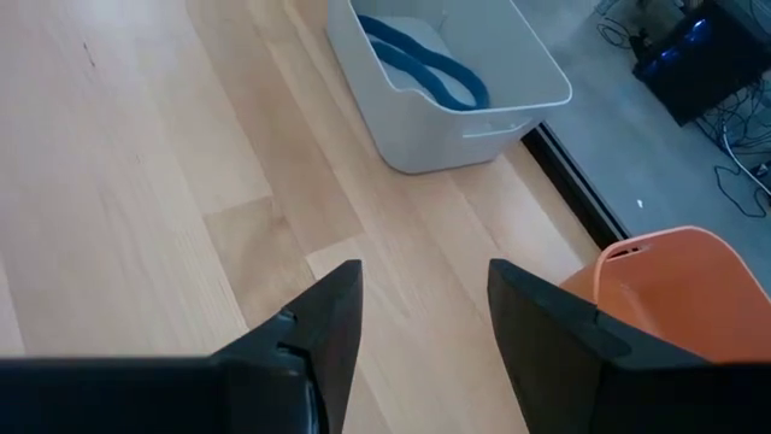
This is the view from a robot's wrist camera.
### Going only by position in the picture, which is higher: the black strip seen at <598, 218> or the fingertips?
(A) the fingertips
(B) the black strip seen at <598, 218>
B

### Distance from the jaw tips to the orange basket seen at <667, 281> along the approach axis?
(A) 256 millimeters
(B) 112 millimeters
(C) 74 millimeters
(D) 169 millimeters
D

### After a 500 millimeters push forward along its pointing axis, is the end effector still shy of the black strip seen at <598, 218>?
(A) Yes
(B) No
B

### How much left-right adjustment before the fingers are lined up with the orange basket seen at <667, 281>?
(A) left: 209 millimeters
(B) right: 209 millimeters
B

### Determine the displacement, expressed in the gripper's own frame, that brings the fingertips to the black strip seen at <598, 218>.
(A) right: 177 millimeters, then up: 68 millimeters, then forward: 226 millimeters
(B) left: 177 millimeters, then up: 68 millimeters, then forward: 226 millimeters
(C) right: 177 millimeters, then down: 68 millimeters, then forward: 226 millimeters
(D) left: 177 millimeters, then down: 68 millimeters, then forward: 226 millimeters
C

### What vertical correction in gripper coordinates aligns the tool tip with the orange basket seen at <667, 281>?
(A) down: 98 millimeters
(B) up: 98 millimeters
A

